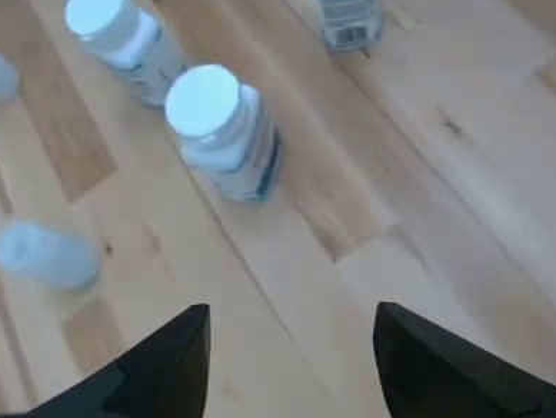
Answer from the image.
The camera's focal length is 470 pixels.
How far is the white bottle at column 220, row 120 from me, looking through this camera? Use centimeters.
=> Roughly 22.3 cm
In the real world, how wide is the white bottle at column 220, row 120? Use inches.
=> Roughly 2.1 in
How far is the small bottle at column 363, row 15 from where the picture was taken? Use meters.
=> Roughly 0.277 m
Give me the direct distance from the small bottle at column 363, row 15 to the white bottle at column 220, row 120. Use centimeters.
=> Roughly 12.6 cm
